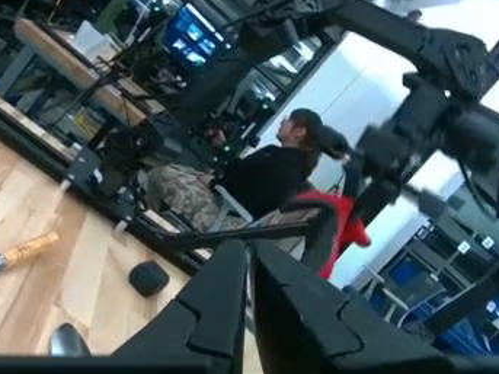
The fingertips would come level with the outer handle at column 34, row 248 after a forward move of 33 centimetres.
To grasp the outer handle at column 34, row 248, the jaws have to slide left.
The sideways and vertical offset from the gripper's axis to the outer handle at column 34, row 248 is 19 centimetres left and 17 centimetres down.
